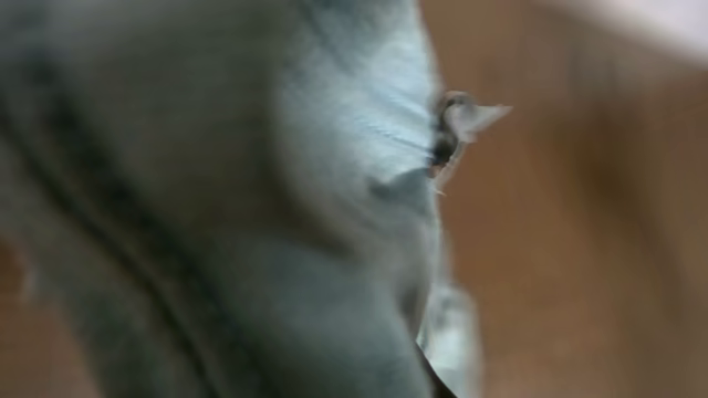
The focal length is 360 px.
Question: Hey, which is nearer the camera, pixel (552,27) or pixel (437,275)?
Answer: pixel (437,275)

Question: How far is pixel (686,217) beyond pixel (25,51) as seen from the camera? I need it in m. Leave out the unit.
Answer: 0.372

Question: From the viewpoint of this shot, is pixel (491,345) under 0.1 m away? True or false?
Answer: False

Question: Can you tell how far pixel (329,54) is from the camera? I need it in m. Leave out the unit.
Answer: 0.203

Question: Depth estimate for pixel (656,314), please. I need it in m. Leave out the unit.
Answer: 0.411

